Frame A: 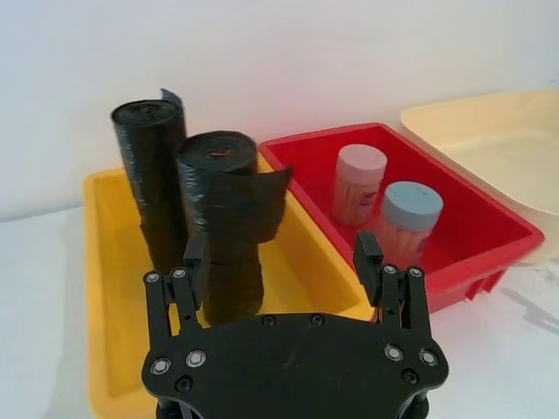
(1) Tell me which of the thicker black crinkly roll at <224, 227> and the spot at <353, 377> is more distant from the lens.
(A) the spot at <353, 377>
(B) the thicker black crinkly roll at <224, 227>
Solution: (B)
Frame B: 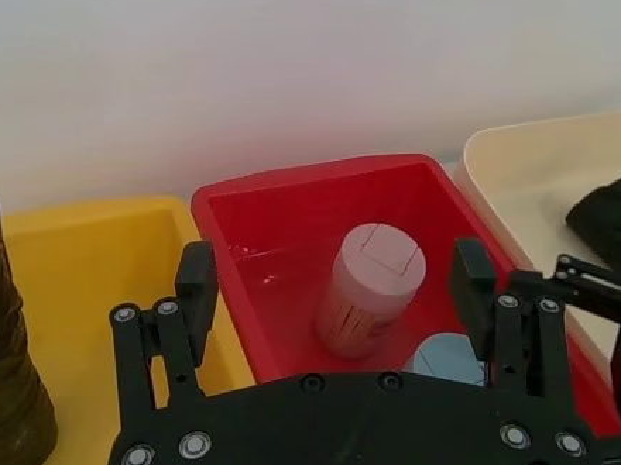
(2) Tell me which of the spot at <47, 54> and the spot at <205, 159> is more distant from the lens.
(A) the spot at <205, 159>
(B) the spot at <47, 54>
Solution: (A)
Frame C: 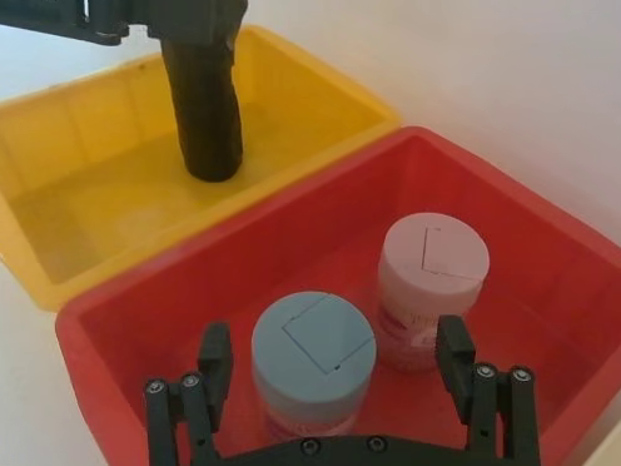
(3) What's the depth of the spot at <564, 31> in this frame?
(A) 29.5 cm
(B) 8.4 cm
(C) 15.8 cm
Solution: (A)
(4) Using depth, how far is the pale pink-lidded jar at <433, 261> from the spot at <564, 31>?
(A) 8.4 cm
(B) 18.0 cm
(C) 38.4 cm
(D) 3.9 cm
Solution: (B)
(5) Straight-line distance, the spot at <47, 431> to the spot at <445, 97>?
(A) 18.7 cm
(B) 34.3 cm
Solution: (B)
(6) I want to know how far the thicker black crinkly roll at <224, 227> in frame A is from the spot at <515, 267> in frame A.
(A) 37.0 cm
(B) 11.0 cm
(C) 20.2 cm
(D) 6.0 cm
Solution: (A)
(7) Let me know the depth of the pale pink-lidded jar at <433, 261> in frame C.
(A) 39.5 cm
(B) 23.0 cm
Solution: (B)
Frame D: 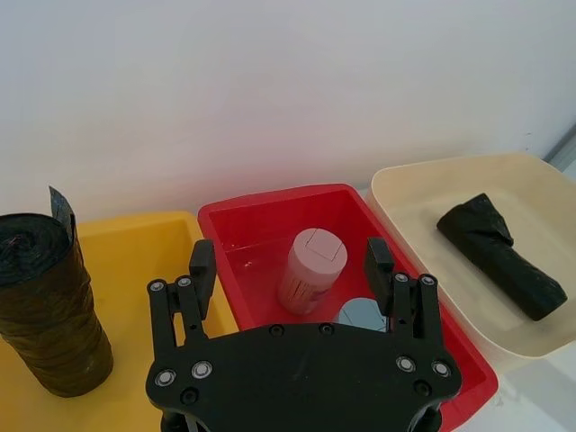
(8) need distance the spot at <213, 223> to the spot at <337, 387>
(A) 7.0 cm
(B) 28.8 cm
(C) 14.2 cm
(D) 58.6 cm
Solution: (B)
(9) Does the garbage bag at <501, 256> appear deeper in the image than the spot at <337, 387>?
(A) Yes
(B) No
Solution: (A)
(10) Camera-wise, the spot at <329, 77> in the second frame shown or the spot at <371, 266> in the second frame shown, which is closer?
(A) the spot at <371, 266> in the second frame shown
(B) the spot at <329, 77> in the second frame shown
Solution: (A)
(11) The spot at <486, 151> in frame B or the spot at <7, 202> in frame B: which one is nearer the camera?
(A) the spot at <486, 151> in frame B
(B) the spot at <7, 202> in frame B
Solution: (B)
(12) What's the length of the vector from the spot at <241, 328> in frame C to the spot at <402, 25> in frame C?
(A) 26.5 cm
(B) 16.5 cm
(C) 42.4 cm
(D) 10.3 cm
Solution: (A)
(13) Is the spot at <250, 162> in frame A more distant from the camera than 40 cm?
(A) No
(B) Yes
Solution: (A)
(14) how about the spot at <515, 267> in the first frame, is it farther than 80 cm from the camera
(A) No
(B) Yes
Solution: (A)
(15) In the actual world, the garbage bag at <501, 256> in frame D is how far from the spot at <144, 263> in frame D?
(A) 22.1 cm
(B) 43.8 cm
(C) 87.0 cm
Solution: (B)
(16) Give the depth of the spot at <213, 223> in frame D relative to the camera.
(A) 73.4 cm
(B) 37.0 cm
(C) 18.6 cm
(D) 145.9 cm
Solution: (B)
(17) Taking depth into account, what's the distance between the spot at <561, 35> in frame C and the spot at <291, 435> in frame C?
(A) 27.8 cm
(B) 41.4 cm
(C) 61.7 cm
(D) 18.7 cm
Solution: (A)
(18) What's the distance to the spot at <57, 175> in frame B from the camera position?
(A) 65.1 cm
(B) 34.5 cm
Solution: (B)
